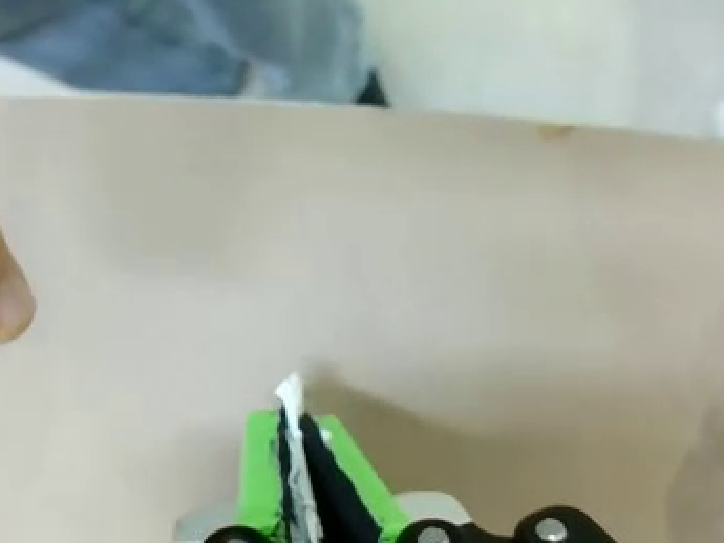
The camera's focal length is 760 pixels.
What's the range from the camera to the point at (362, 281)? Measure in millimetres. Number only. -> 166
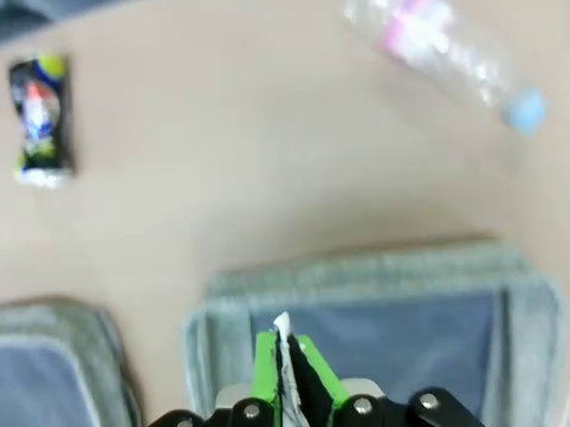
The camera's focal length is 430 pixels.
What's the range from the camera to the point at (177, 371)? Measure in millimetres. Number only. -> 376
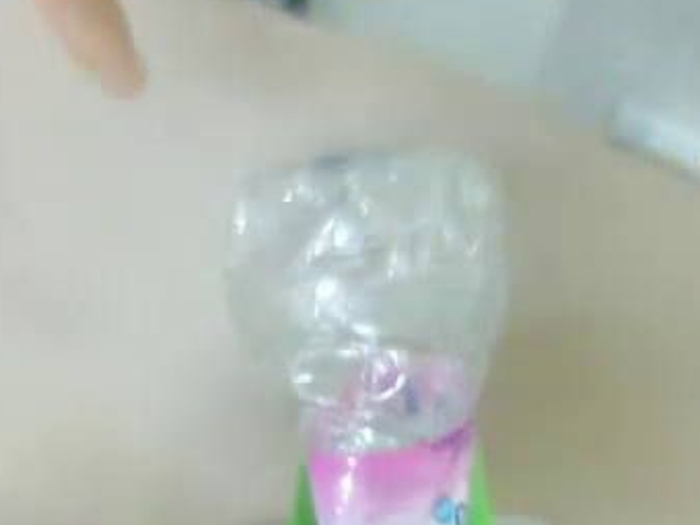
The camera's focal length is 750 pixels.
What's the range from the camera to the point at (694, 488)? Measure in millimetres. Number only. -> 232
